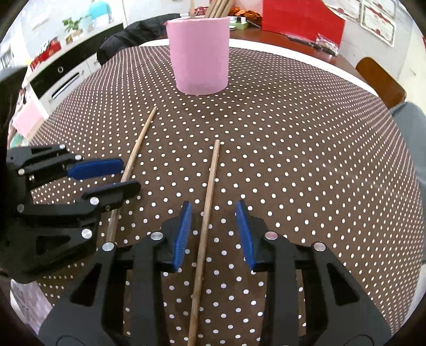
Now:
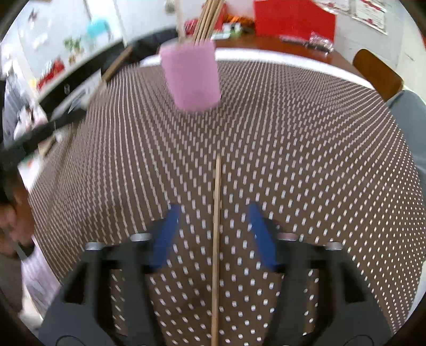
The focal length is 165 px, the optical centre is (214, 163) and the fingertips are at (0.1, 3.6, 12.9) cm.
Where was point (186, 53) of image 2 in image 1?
[198, 24]
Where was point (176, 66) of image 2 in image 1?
[184, 37]
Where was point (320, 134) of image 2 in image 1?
[321, 129]
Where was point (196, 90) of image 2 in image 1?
[202, 67]
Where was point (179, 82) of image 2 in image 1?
[185, 56]
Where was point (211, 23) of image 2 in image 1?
[226, 5]
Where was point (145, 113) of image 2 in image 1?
[142, 92]
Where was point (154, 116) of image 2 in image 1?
[151, 95]
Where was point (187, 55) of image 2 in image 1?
[199, 26]
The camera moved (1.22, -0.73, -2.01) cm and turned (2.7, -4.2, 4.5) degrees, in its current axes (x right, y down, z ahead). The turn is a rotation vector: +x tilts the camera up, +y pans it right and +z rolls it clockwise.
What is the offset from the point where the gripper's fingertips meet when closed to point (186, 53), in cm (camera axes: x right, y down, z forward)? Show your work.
Same point in image 1: (198, 24)
Lens distortion: too large to triangulate
Depth by eye ≈ 17.0 cm
Right of the camera ≈ -3.5 cm
Down from the camera ≈ -13.7 cm
Offset = (right, down, depth) − fingertips = (-3.5, -13.7, 17.0) − (0.1, 3.6, 12.9) = (-3.6, -17.3, 4.1) cm
Between the fingers? no
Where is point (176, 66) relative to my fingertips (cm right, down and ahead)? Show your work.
Same point in image 1: (184, 37)
Lens distortion: too large to triangulate
Depth by eye ≈ 18.7 cm
Right of the camera ≈ -5.0 cm
Down from the camera ≈ -13.0 cm
Offset = (right, down, depth) − fingertips = (-5.0, -13.0, 18.7) − (0.1, 3.6, 12.9) = (-5.1, -16.6, 5.8) cm
Between the fingers? no
